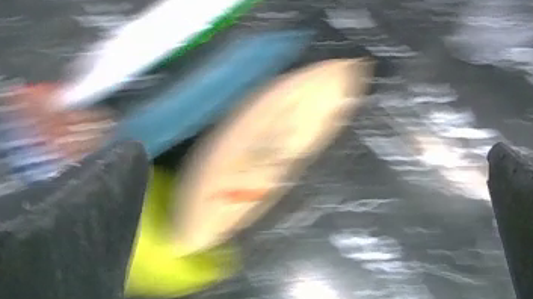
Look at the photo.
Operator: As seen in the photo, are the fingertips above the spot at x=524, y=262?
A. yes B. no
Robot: A. yes
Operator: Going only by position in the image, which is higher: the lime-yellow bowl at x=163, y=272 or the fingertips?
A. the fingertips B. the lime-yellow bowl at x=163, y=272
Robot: A. the fingertips
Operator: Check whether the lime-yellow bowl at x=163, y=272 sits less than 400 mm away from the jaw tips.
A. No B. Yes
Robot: B. Yes
